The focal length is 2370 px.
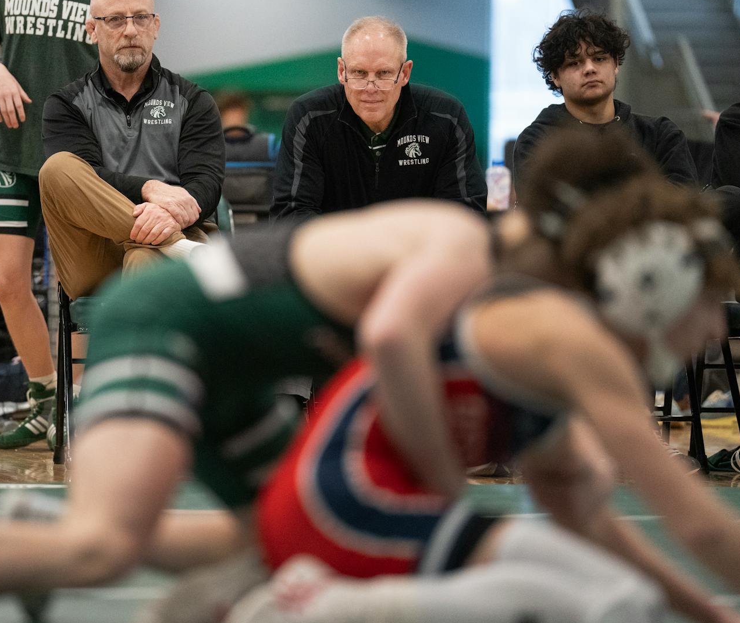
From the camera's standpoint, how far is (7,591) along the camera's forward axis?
11.2 ft

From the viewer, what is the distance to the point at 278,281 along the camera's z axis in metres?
3.88

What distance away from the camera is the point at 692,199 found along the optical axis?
144 inches

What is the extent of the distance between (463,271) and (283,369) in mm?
578

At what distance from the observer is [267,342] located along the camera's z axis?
3.90m

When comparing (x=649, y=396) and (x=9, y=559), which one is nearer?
(x=9, y=559)

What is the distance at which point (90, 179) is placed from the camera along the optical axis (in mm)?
8411

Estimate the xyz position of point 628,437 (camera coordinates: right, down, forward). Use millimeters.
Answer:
(368, 179, 3378)

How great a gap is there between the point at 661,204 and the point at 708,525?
1.63 ft

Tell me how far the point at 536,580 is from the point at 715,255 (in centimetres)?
60

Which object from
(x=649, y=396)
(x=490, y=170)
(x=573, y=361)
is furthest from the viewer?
(x=490, y=170)

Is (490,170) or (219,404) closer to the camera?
(219,404)

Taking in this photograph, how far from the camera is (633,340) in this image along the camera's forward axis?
11.9 ft

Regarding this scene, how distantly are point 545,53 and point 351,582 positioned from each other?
603 cm

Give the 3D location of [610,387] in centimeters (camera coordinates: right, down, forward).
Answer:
(34, 11, 338)

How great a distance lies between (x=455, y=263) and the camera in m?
3.52

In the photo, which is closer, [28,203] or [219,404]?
[219,404]

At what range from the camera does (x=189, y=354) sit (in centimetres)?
383

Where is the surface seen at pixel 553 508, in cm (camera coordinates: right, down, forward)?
(32, 34, 408)

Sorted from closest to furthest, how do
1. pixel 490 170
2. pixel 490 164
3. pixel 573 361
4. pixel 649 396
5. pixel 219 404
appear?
pixel 573 361 → pixel 219 404 → pixel 649 396 → pixel 490 170 → pixel 490 164

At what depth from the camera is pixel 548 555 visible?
3467 millimetres

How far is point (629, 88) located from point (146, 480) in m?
16.1

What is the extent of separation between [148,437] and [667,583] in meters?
0.89
